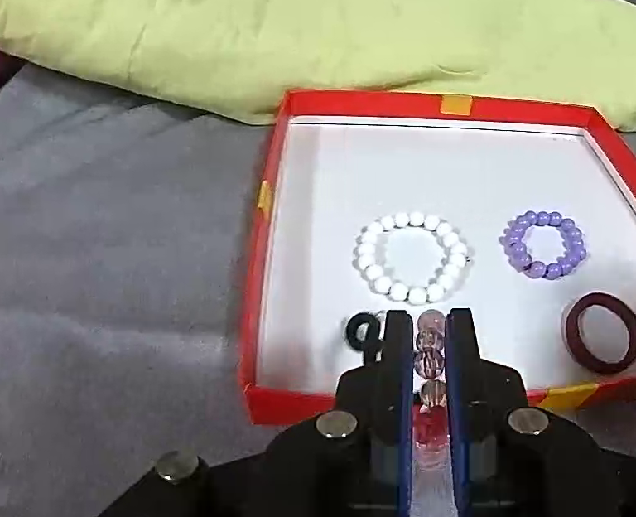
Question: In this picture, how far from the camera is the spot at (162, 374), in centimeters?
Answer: 23.6

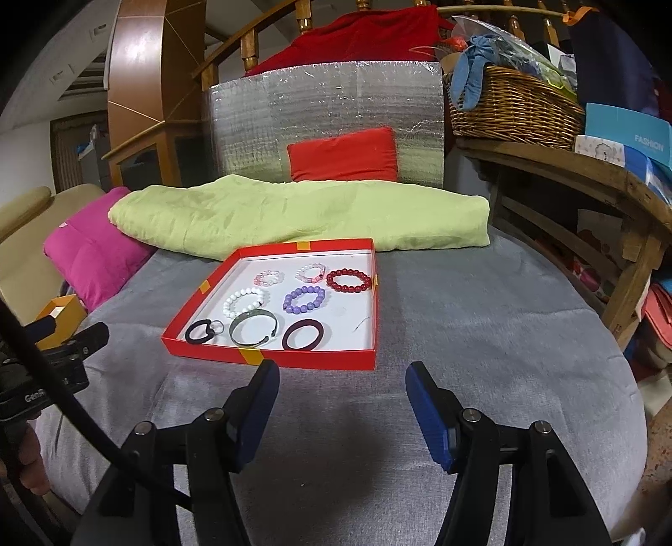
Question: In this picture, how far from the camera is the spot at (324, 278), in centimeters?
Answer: 39.4

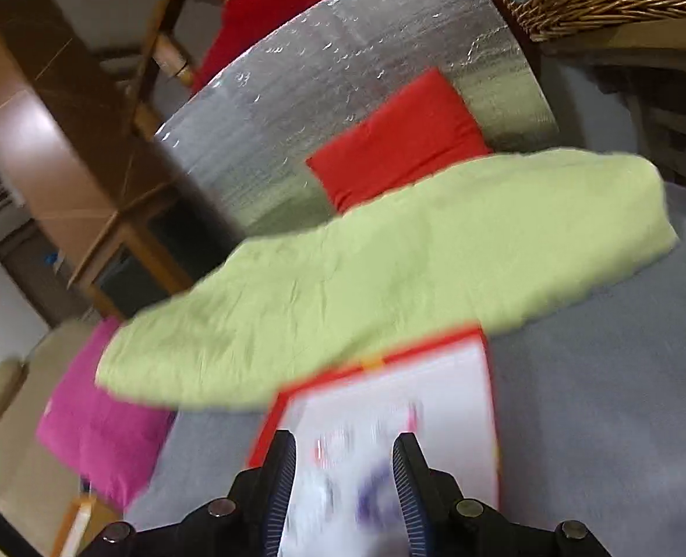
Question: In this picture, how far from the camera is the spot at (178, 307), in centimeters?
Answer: 63.8

